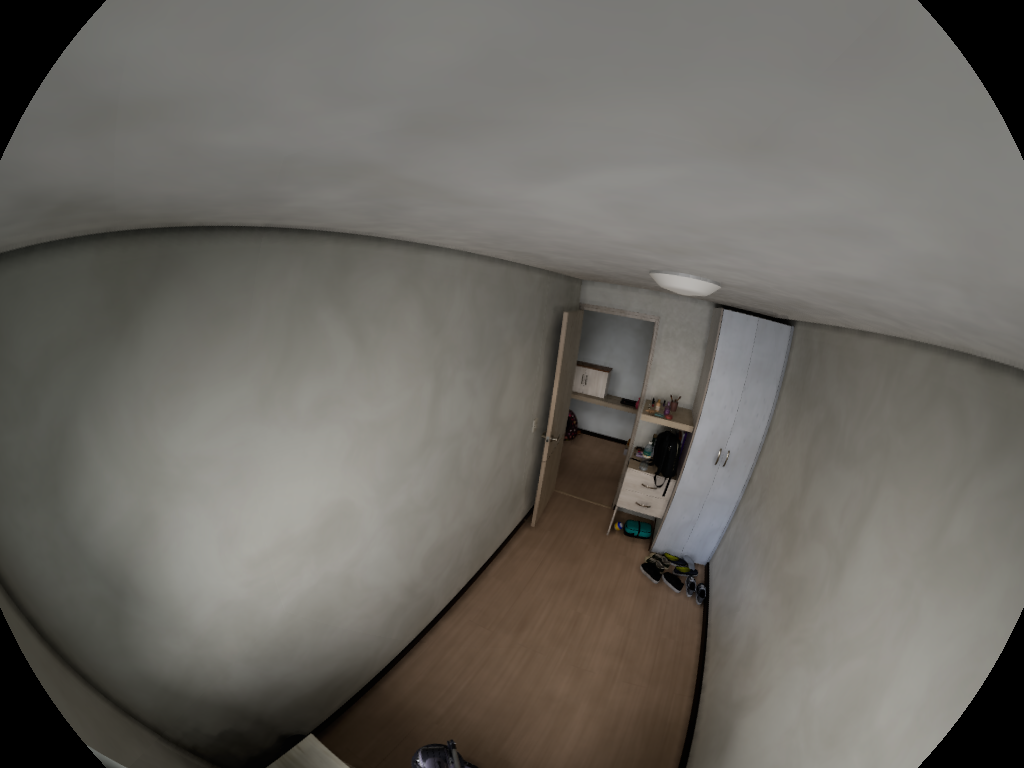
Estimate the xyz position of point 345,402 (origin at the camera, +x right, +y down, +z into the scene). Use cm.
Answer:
(-55.5, 6.2, 102.8)

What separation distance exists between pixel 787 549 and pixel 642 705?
1.312m

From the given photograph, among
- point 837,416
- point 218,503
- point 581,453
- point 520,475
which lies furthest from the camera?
point 581,453

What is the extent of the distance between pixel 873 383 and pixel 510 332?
1.954 m

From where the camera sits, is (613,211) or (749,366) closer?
(613,211)

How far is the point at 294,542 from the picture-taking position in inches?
34.97

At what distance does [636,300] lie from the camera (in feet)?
9.589

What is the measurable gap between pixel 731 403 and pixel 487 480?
75.88 inches

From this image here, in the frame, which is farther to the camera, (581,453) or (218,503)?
(581,453)

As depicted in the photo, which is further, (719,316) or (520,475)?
(520,475)

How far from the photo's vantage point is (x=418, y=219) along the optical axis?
66.9 cm

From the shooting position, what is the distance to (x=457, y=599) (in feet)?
7.033

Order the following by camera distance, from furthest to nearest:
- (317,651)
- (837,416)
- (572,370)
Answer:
1. (572,370)
2. (837,416)
3. (317,651)

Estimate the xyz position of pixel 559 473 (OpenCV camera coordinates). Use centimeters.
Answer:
(60.3, 113.5, 414.2)

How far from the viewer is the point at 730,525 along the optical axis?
91.80 inches

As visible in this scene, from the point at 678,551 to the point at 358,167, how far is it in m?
3.449

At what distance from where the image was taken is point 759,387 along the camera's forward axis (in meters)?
2.092

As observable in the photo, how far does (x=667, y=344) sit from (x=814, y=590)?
2408 mm

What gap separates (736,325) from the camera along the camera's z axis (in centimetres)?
209.4

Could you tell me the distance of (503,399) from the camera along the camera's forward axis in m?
2.126

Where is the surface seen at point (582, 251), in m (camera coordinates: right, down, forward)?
(0.222, -0.417, 0.988)

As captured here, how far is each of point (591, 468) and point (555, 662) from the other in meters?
2.841

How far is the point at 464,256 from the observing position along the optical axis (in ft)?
4.675
